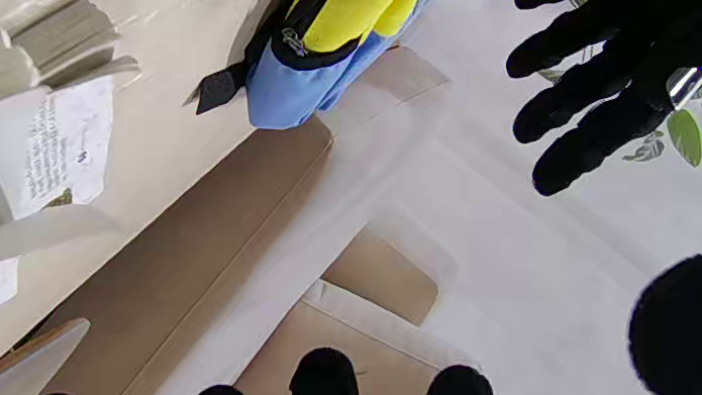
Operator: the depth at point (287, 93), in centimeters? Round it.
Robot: 36 cm
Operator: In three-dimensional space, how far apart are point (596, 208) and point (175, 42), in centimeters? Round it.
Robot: 72 cm
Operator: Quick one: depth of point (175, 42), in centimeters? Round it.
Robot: 24 cm
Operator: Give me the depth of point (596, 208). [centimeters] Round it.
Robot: 81 cm
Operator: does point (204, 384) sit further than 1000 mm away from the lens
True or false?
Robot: false
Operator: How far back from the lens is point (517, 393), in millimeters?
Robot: 637 mm
